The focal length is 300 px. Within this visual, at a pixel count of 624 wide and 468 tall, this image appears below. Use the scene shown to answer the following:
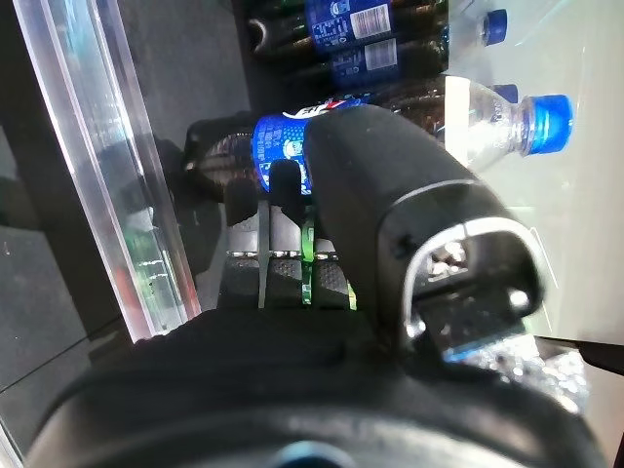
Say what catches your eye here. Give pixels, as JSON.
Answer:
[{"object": "bottle", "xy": [283, 153]}, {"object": "clear rail", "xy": [106, 175]}]

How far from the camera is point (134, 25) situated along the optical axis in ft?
0.609

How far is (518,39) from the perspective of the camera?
0.892ft

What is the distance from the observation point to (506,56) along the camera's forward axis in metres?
0.280

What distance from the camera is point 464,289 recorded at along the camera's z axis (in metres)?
0.055
